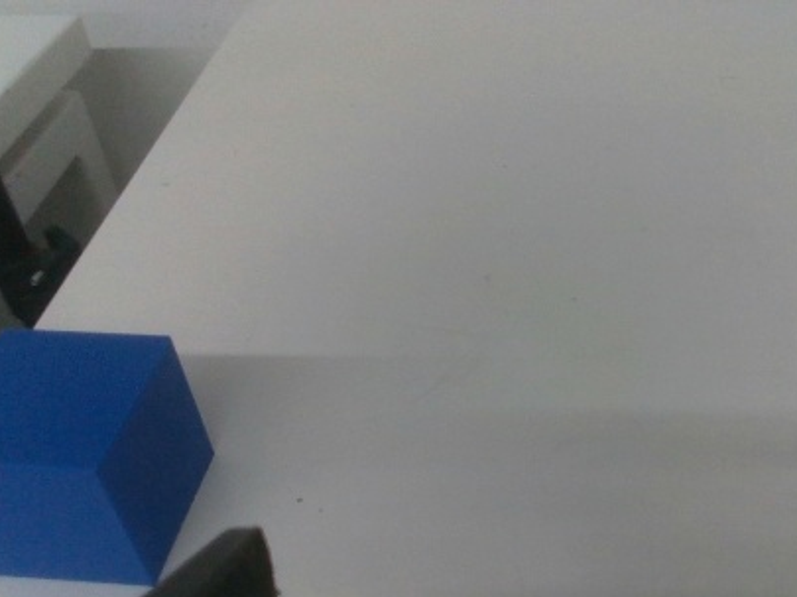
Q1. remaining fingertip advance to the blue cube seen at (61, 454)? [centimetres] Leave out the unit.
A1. 9.1

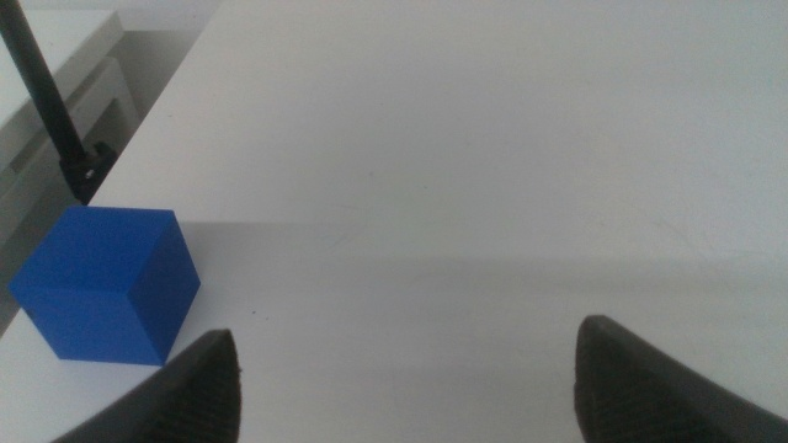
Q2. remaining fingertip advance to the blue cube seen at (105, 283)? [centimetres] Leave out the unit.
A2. 9.1

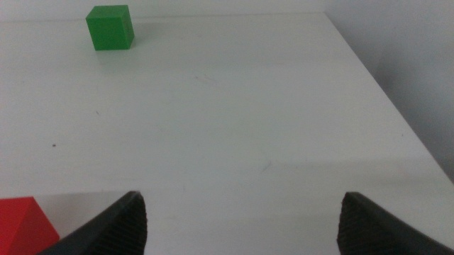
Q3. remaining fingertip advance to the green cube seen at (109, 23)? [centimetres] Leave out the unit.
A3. 37.4

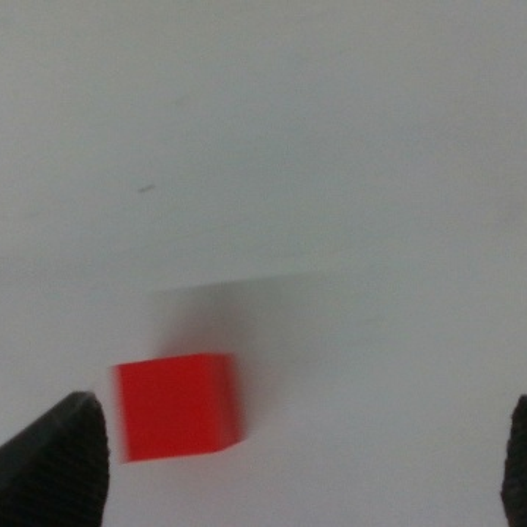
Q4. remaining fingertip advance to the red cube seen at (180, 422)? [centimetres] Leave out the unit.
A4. 17.7

